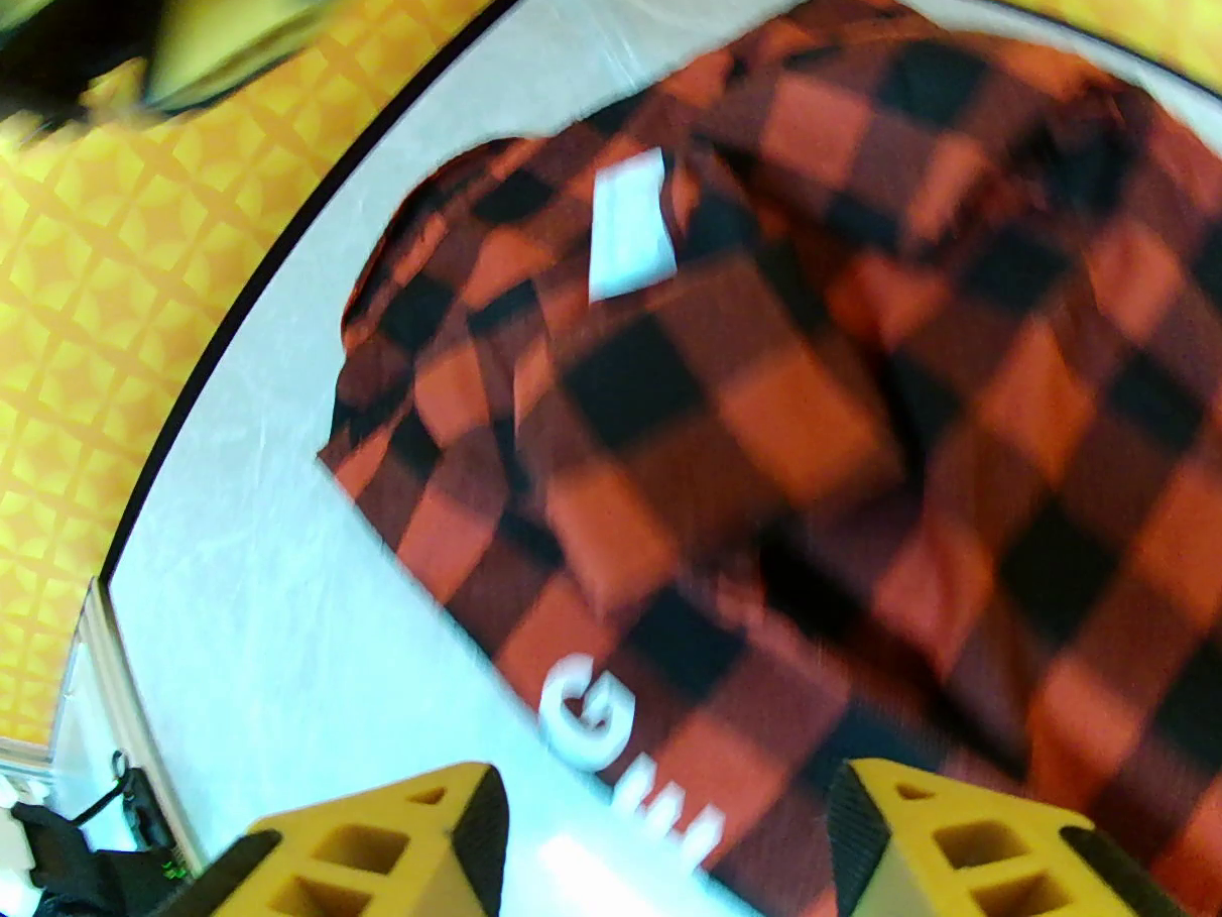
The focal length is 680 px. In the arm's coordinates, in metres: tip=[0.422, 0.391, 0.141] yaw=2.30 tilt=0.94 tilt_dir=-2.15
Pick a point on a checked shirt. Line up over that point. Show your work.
Checked shirt: pixel (857, 388)
Going straight down, the gripper lands at: (781, 733)
Offset right in the picture ≈ 0.035 m
Offset up in the picture ≈ 0.105 m
Picture right, in the arm's axes = (cos(yaw), sin(yaw)) = (cos(2.30), sin(2.30)) = (-0.666, 0.746)
Picture up, in the arm's axes = (-sin(yaw), cos(yaw)) = (-0.746, -0.666)
Move = offset right × picture right + offset up × picture up = 0.035 × (-0.666, 0.746) + 0.105 × (-0.746, -0.666) = (-0.102, -0.044) m
Goal = tip + move = (0.422, 0.391) + (-0.102, -0.044) = (0.320, 0.347) m
Distance to move = √((-0.102)² + (-0.044)²) = 0.111 m
Already lined up (within 0.02 m)? 0.111 ≥ 0.02, so no
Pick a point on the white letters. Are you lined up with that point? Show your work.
White letters: pixel (580, 721)
Going straight down, the gripper lands at: (781, 733)
Offset right in the picture ≈ -0.073 m
Offset up in the picture ≈ 0.005 m
Picture right, in the arm's axes = (cos(yaw), sin(yaw)) = (cos(2.30), sin(2.30)) = (-0.666, 0.746)
Picture up, in the arm's axes = (-sin(yaw), cos(yaw)) = (-0.746, -0.666)
Move = offset right × picture right + offset up × picture up = -0.073 × (-0.666, 0.746) + 0.005 × (-0.746, -0.666) = (0.045, -0.058) m
Goal = tip + move = (0.422, 0.391) + (0.045, -0.058) = (0.467, 0.333) m
Distance to move = √(0.045² + (-0.058)²) = 0.073 m
Lined up (within 0.02 m)? 0.073 ≥ 0.02, so no
